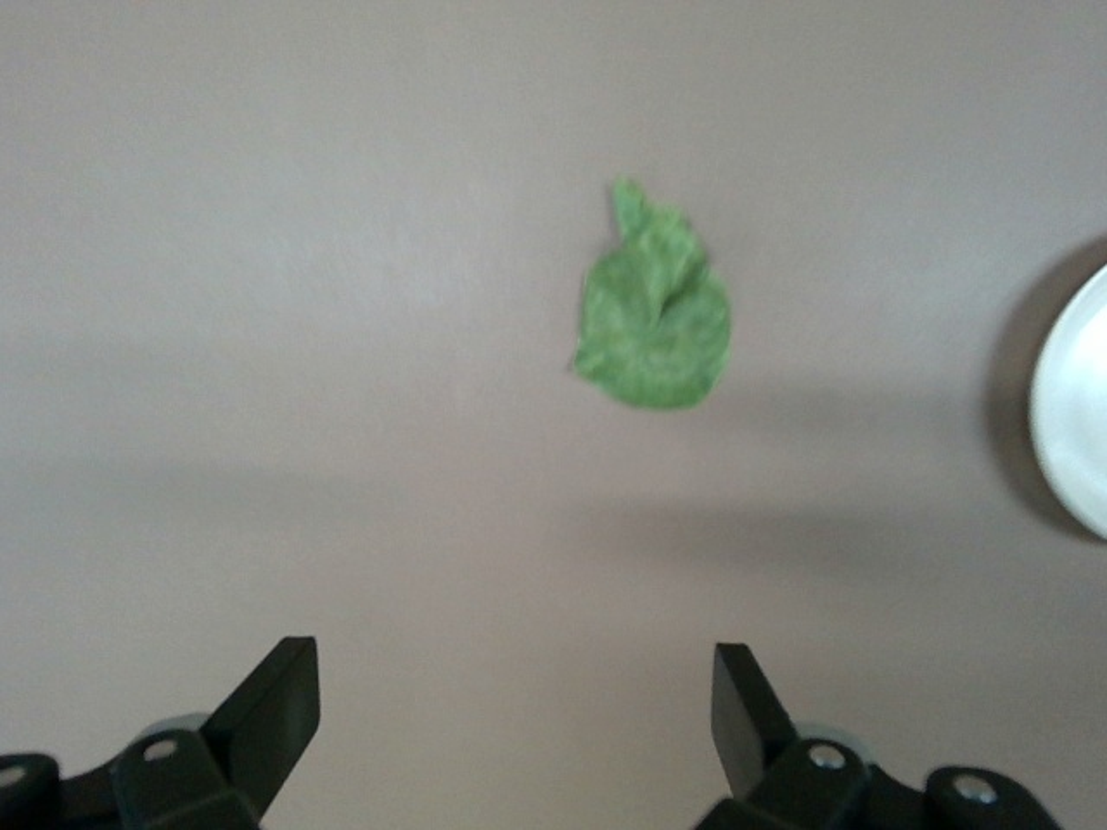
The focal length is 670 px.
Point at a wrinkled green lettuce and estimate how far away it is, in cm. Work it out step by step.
Location: (654, 315)
Edge pixels: (644, 407), (672, 208)
Apparent size = √((672 - 644)² + (407 - 208)²) = 201 px
Physical size ≈ 12.0 cm
Depth = focal length × physical size / apparent size = 670 × 12.0 / 201 = 40.0 cm
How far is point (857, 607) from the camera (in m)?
0.429
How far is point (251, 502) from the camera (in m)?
0.444
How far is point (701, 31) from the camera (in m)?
0.383
